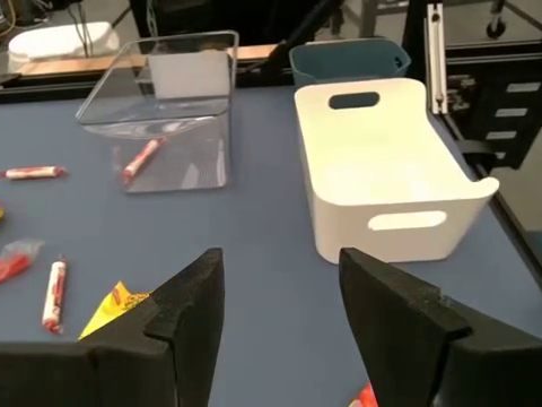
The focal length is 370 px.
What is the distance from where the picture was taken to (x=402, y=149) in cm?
42.7

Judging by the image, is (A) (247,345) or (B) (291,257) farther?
(B) (291,257)

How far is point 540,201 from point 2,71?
12.587ft

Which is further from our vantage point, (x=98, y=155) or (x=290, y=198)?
(x=98, y=155)

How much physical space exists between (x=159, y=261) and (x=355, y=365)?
0.631 feet

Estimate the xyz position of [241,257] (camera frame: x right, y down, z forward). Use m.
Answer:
(-0.029, 0.050, 0.342)

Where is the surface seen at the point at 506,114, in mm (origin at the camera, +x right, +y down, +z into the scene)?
(384, -145, 622)

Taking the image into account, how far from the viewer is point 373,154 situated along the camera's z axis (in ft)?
1.439

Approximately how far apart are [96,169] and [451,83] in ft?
1.820

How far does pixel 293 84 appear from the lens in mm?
597

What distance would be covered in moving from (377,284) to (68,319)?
0.993 feet

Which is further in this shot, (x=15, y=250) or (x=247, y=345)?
(x=15, y=250)

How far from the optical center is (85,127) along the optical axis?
0.333 metres

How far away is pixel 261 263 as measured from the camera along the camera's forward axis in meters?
0.335

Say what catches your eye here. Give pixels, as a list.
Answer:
- clear tray (165,107)

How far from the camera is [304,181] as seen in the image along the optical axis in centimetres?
41.9

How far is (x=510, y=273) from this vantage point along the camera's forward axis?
1.049 ft

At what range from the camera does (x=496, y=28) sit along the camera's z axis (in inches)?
113.29
